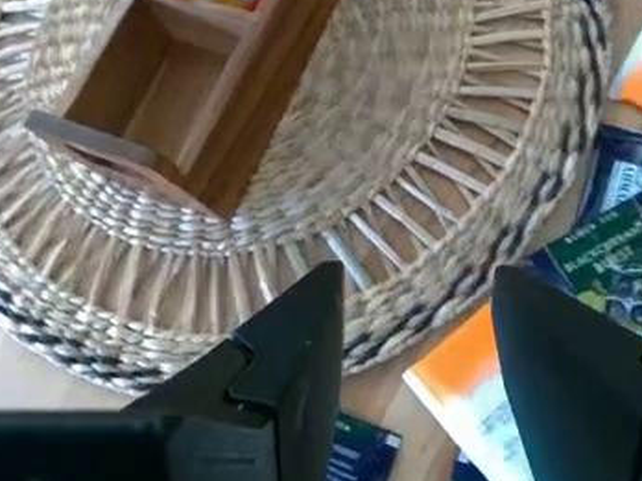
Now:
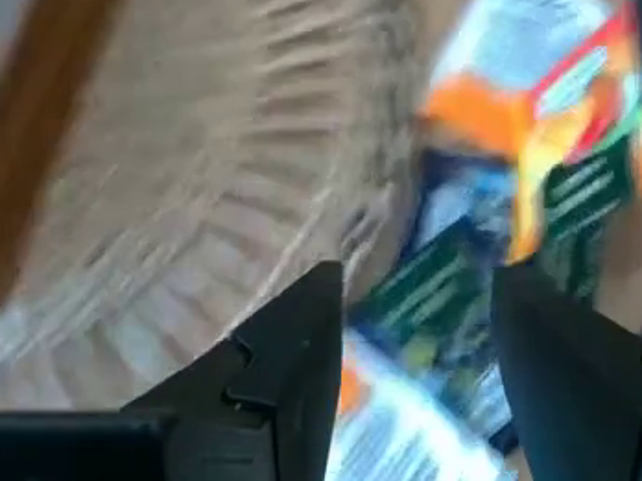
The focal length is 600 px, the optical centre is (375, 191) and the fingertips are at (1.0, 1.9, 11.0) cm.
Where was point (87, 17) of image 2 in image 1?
out of view
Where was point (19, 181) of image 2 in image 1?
[267, 108]
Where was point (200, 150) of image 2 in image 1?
[408, 103]
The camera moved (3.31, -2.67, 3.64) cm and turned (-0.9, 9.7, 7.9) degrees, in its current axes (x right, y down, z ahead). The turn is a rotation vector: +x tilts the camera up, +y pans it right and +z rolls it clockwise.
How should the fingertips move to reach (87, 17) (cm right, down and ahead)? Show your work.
Same point in image 1: out of view, so can't triangulate
Estimated depth: about 25.9 cm
Right of the camera = (x - centre x) * depth / focal length = (87 - 375) * 25.9 / 600 = -12.4 cm
Down from the camera = (y - centre y) * depth / focal length = (17 - 191) * 25.9 / 600 = -7.5 cm
Offset = (right, down, depth) - fingertips = (-12.4, -7.5, 25.9) - (1.0, 1.9, 11.0) = (-13.4, -9.4, 14.9) cm
If I closed now, would that point be between the fingertips? no
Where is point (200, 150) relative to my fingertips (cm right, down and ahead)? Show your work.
Same point in image 1: (408, 103)
Lens distortion: small
Corrected for the turn = (408, 103) rotated by (0.9, -9.7, -7.9) degrees = (293, 96)
Shift in x = 293 - 200 = 93 px
Pixels from centre = 293 - 375 = -82 px
Depth = (focal length * move right - pixels from centre * move ahead) / shift = (600 * 3.31 - (-82) * 3.64) / 93 = (1986 - (-298.48)) / 93 = 2284.48 / 93 = 24.6 cm
Right of the camera = (x - centre x) * depth / focal length = (200 - 375) * 24.6 / 600 = -7.2 cm
Down from the camera = (y - centre y) * depth / focal length = (150 - 191) * 24.6 / 600 = -1.7 cm
Offset = (right, down, depth) - fingertips = (-7.2, -1.7, 24.6) - (1.0, 1.9, 11.0) = (-8.2, -3.6, 13.6) cm
If I closed now, would that point be between the fingertips? no
